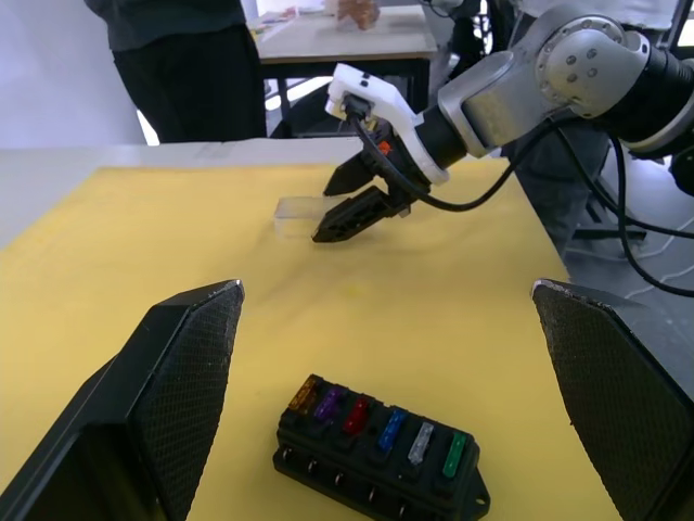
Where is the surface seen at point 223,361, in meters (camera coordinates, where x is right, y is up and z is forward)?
(-0.026, -0.021, 0.089)

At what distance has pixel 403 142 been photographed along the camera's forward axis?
1.057 feet

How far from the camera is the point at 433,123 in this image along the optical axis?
0.317m

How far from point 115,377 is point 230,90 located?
0.956 metres

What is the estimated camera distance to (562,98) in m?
0.281

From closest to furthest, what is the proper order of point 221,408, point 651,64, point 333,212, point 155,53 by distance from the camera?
point 221,408 < point 651,64 < point 333,212 < point 155,53

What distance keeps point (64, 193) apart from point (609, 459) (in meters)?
0.610

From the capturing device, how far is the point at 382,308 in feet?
1.026

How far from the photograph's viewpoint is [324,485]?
0.672 ft

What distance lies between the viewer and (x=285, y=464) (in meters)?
0.214

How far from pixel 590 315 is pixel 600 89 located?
254 millimetres

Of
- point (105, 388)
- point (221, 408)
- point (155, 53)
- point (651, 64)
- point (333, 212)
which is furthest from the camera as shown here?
point (155, 53)

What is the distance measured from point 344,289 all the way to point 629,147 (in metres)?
0.234

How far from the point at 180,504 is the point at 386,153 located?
0.967 ft

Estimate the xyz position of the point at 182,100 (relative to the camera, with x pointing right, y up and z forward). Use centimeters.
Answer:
(-34.6, 33.4, 89.4)

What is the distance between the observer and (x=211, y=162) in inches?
23.65

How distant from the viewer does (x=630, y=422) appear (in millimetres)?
67

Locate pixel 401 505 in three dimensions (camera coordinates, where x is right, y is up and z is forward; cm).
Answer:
(2.4, -10.9, 18.8)

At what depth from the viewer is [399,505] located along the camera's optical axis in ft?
0.618

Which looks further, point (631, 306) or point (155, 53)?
point (155, 53)

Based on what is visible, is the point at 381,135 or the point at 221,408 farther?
the point at 381,135

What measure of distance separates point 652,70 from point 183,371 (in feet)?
1.056

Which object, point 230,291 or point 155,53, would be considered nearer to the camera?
point 230,291
